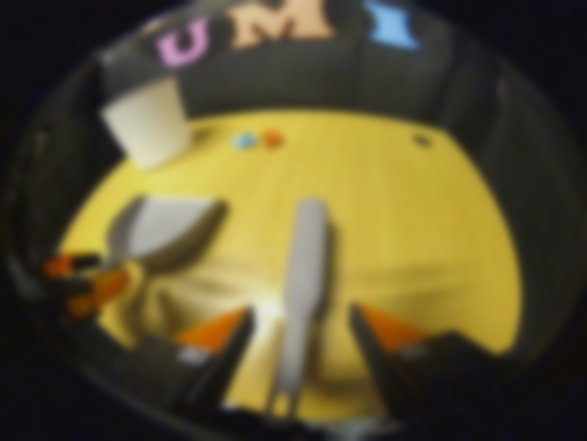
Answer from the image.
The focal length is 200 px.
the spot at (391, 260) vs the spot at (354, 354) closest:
The spot at (354, 354).
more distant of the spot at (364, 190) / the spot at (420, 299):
The spot at (364, 190).
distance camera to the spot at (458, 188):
29 centimeters.
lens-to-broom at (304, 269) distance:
17 centimeters.
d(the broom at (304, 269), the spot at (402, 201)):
21 centimeters.
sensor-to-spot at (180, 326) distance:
18 centimeters.
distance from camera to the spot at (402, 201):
28 centimeters.
